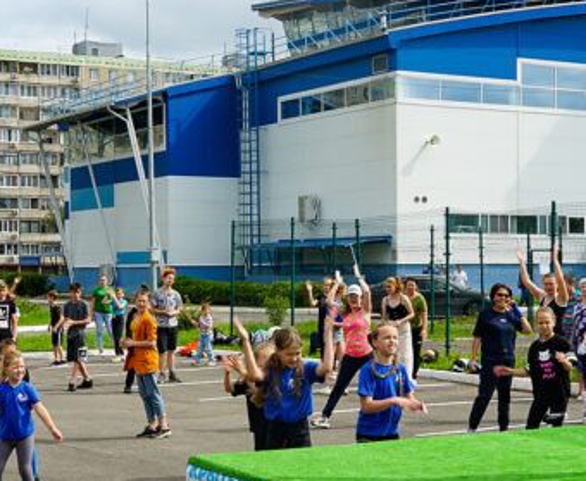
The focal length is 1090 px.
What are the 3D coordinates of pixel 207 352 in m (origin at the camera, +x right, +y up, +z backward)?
(-1.89, -2.48, -24.08)

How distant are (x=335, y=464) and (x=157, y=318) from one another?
45.9ft

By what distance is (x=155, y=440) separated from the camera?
13.4m

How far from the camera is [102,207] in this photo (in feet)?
179

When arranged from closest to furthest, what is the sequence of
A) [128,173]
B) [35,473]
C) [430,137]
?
[35,473] → [430,137] → [128,173]

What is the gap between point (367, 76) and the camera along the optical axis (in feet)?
141

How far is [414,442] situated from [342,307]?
9316mm

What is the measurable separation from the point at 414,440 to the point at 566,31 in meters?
39.3

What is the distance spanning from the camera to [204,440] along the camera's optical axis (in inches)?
528

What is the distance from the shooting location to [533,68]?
143 ft

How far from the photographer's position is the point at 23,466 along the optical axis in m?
9.03

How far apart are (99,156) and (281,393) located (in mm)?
49986

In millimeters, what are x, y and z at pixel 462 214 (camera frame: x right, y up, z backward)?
(6466, 984, -41742)

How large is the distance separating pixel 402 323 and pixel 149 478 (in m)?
6.07

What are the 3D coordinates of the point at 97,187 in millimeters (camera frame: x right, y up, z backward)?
(-10079, 2752, -56039)

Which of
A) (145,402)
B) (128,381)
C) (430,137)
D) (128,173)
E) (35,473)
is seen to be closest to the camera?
(35,473)

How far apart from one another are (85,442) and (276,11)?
47422mm

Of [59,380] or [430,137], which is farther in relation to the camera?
[430,137]

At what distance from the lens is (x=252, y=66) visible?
49423 mm

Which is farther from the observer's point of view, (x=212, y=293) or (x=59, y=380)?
(x=212, y=293)

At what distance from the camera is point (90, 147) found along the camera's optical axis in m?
57.0

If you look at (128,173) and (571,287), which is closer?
(571,287)

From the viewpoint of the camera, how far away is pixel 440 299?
1300 inches
